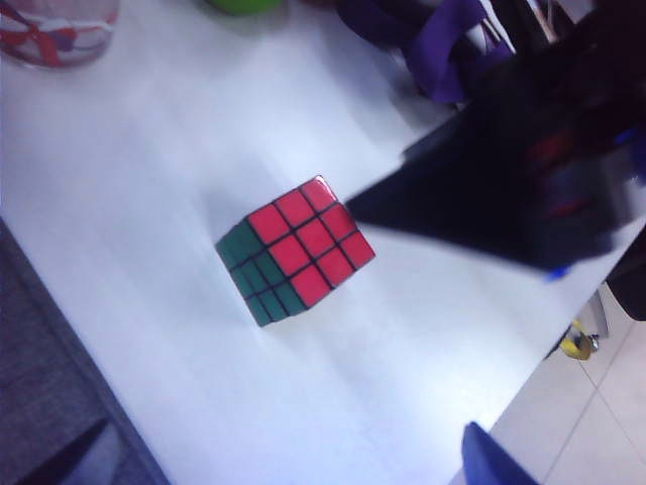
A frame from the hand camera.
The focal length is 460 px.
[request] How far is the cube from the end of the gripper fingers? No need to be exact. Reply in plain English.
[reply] 15 centimeters, roughly.
